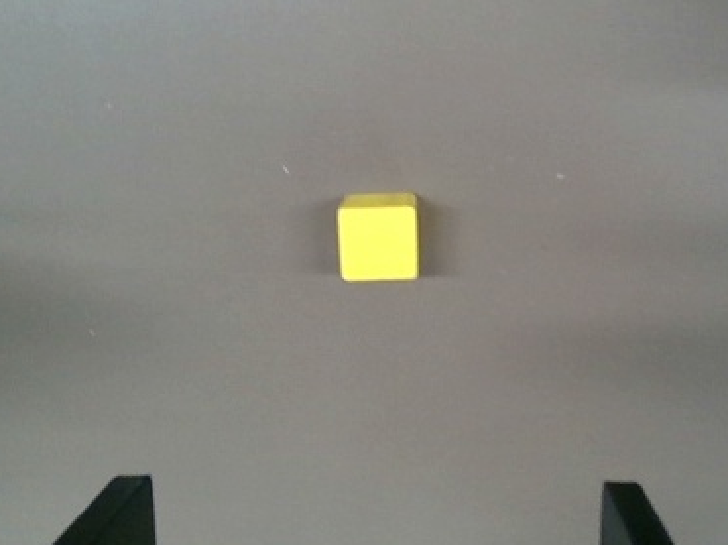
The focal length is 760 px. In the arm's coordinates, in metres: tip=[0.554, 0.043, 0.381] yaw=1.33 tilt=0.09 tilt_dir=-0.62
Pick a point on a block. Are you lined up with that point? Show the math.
Block: at (380, 241)
Where the gripper would land: (433, 200)
Error right in the picture: about -0.033 m
Error up in the picture: about -0.017 m
Picture right, in the arm's axes = (cos(yaw), sin(yaw)) = (cos(1.33), sin(1.33)) = (0.238, 0.971)
Picture up, in the arm's axes = (-sin(yaw), cos(yaw)) = (-0.971, 0.238)
Move = error right * picture right + error up * picture up = -0.033 * (0.238, 0.971) + (-0.017) * (-0.971, 0.238) = (0.009, -0.036) m
Target = tip + move = (0.554, 0.043) + (0.009, -0.036) = (0.563, 0.007) m
Distance to move = sqrt(0.009^2 + (-0.036)^2) = 0.037 m
Lined up (within 0.02 m)? 0.037 >= 0.02, so no
